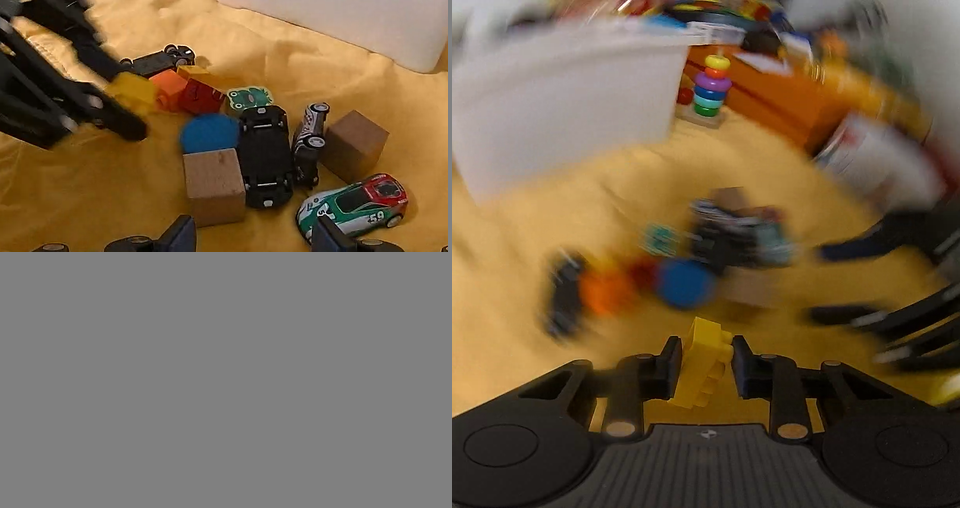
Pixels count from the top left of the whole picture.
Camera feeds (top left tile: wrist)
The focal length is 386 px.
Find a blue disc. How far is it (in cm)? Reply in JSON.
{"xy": [209, 134], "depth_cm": 22.6}
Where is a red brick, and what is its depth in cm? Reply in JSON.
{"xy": [201, 95], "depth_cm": 23.8}
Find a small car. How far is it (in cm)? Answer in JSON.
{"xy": [310, 139], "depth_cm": 19.9}
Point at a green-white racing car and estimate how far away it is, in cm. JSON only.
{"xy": [356, 203], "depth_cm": 18.5}
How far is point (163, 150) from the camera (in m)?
0.223
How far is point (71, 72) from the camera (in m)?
0.270
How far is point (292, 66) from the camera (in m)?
0.287
